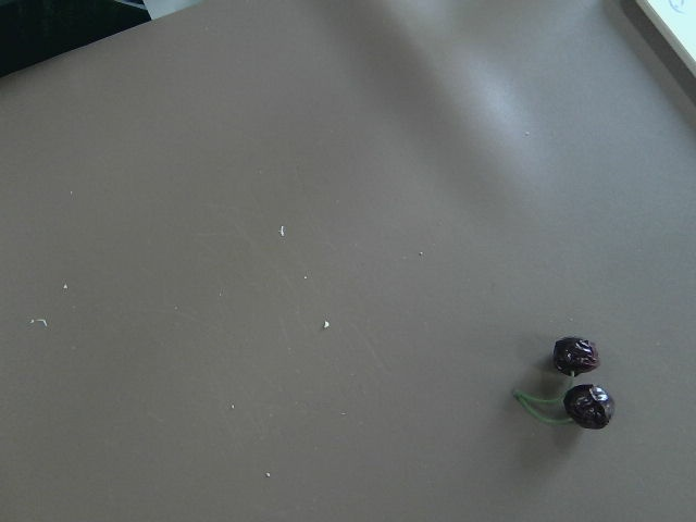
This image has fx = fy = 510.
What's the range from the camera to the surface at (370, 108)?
The depth is 372 mm.
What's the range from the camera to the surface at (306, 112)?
The depth is 370 mm.
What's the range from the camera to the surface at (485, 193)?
The depth is 354 mm.
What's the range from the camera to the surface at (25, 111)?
The depth is 368 mm.
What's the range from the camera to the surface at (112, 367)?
The depth is 319 mm.
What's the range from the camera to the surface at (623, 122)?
The depth is 371 mm.
